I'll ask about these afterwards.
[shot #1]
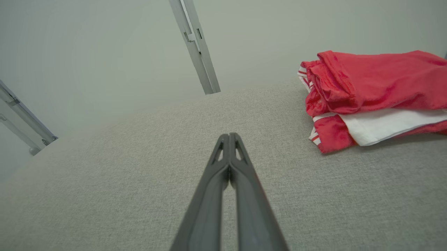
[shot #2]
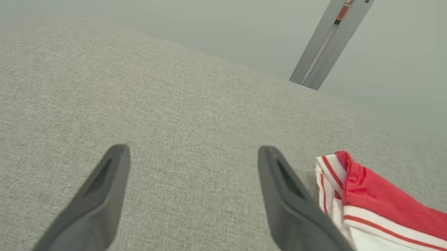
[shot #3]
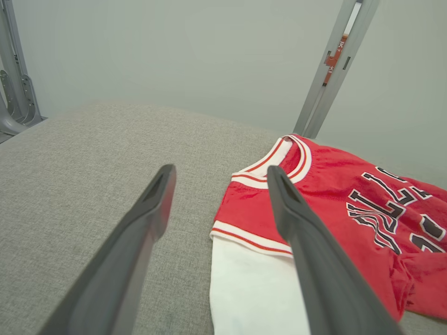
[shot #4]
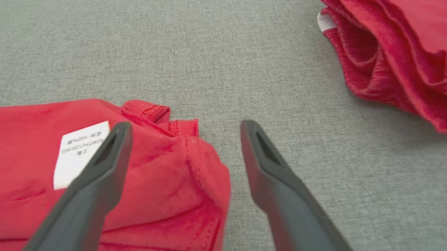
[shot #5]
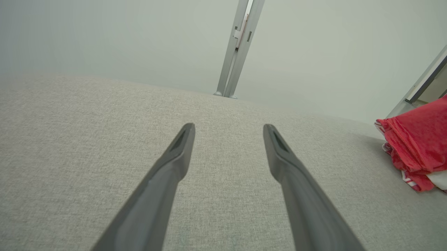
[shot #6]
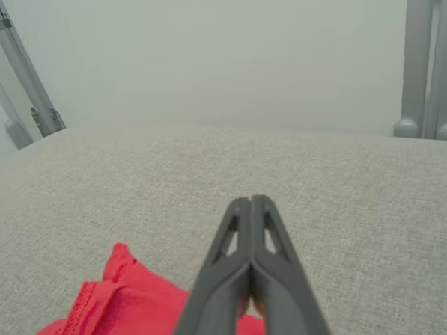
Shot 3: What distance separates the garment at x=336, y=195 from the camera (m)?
0.285m
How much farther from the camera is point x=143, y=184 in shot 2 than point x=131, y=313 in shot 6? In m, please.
0.054m
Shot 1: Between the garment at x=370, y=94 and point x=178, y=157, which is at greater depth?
point x=178, y=157
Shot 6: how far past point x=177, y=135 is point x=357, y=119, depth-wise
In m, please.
0.205m
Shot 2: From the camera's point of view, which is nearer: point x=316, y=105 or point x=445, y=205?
point x=445, y=205
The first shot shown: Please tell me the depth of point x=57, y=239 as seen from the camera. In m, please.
0.217m
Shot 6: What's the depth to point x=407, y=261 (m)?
0.216m
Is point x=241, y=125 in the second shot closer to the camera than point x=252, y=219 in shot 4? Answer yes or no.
no
